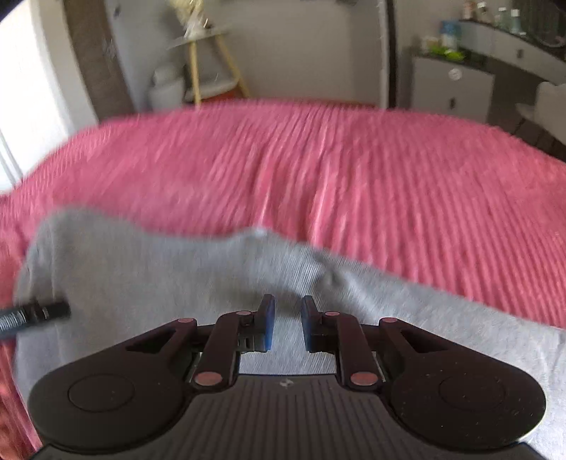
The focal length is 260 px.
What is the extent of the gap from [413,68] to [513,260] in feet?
5.131

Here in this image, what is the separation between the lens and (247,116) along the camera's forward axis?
415 millimetres

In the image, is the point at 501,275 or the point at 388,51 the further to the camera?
the point at 388,51

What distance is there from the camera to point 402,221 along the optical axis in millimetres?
232

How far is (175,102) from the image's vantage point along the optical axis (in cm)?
215.6

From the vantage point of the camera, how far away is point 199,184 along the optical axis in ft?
0.993

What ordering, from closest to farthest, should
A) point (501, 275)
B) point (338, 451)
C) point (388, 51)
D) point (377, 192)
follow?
point (338, 451) < point (501, 275) < point (377, 192) < point (388, 51)

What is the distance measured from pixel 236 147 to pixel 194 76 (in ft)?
7.958

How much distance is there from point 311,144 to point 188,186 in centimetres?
16.8

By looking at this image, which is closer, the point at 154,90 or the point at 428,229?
the point at 428,229

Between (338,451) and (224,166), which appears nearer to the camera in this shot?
(338,451)

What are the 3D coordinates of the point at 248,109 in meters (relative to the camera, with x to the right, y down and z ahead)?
(-0.078, -0.258, 0.438)

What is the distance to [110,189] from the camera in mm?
363

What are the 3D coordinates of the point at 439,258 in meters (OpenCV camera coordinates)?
(0.130, 0.008, 0.206)

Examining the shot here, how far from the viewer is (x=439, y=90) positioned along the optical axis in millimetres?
1214

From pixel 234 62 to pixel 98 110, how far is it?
5.652ft

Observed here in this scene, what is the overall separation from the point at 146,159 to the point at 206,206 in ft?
0.747

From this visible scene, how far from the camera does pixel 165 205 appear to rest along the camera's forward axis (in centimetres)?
29.8

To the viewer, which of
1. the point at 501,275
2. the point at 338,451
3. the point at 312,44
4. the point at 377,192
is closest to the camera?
the point at 338,451

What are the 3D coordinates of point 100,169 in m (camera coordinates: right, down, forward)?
(-0.392, -0.164, 0.424)

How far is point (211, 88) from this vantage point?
201.3 centimetres

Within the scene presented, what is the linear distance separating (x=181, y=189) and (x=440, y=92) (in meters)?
1.648

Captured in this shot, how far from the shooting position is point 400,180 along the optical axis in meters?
0.273
